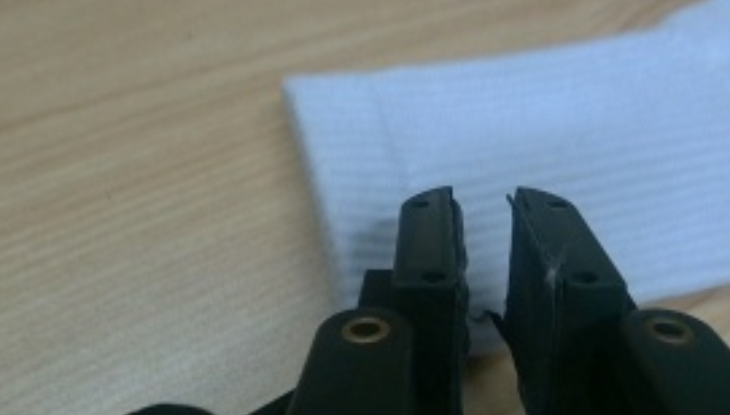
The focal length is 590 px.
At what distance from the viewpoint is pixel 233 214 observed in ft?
0.43

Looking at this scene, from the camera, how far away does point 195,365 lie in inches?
4.54

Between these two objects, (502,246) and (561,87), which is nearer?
(502,246)

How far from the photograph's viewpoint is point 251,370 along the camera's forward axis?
114 mm

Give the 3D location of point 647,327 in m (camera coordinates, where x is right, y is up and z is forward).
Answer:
(0.033, -0.014, 0.065)

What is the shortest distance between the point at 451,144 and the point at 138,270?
0.07 m

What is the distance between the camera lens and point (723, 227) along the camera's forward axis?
120 mm

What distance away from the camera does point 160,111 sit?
0.15 metres

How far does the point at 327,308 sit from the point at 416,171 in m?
0.03

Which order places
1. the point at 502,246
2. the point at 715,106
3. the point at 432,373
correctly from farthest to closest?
the point at 715,106 > the point at 502,246 > the point at 432,373

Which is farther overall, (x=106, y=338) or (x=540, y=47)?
(x=540, y=47)

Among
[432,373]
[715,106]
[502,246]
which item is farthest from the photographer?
[715,106]

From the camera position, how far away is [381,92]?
13.2 cm

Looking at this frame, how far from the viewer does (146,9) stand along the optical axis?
0.17 metres

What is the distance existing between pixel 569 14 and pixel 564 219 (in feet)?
0.32

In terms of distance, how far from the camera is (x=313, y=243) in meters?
0.12

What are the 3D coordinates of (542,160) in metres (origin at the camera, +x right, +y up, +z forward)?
(0.038, 0.010, 0.121)

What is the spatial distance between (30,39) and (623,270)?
0.16 metres

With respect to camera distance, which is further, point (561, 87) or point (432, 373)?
point (561, 87)

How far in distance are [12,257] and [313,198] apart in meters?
0.06

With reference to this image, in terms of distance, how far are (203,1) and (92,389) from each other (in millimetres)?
104

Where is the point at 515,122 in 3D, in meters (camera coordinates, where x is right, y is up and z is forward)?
(0.034, 0.019, 0.129)

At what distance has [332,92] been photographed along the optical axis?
0.14 m
